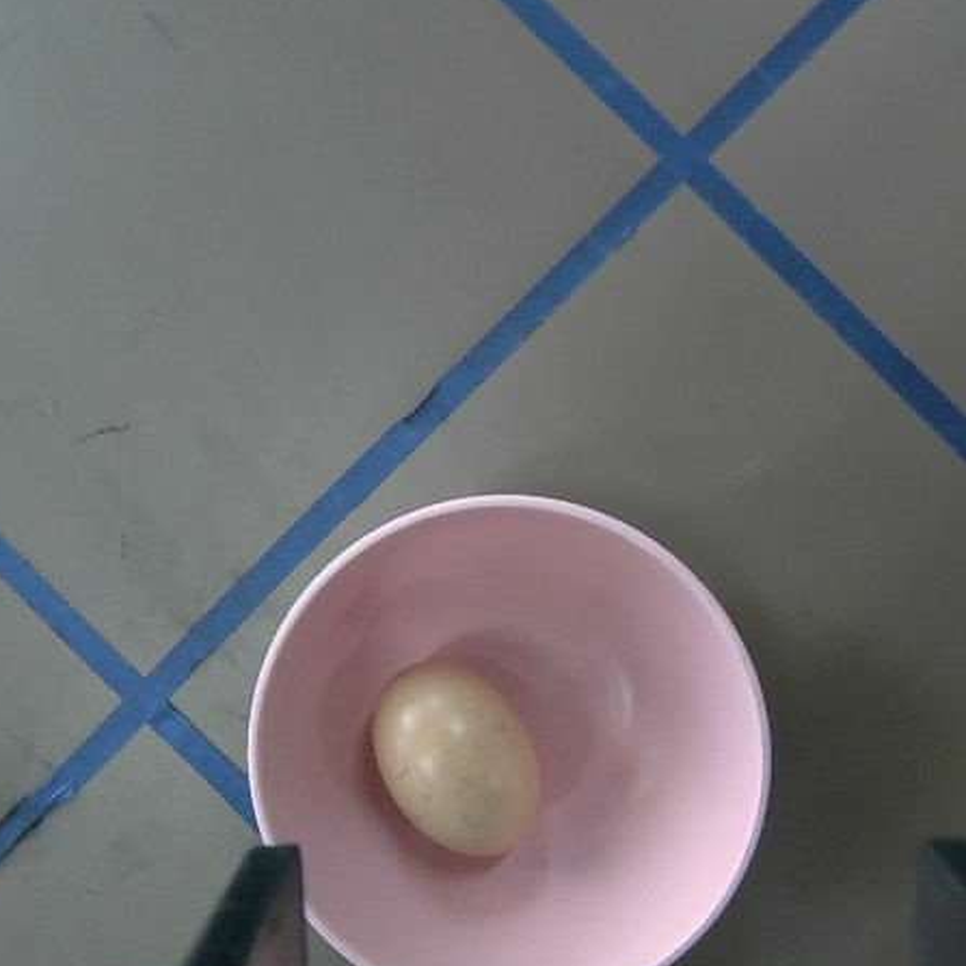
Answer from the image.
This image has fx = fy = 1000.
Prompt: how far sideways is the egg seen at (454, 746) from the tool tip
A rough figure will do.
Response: 3 cm to the left

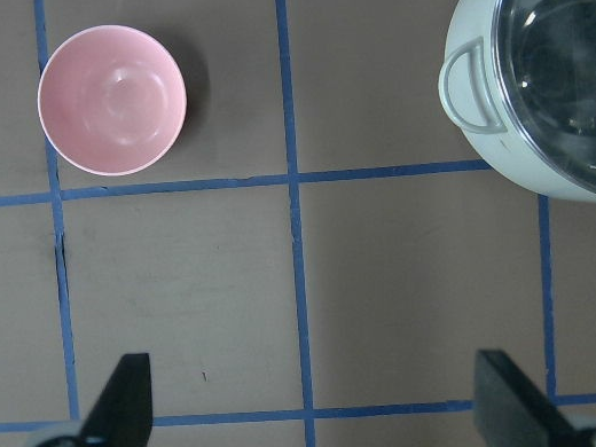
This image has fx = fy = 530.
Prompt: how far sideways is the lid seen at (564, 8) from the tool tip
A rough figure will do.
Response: 25 cm to the right

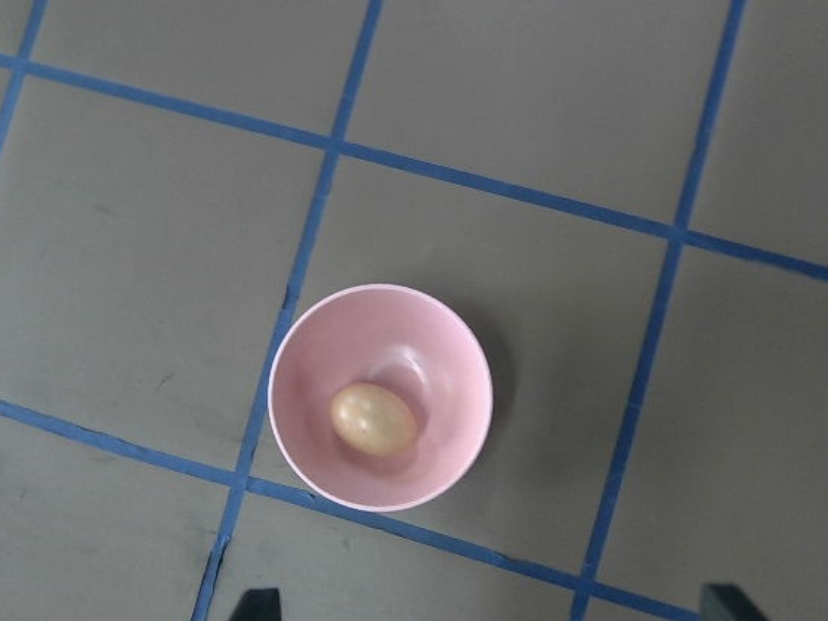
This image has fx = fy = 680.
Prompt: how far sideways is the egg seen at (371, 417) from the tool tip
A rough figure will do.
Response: 5 cm to the left

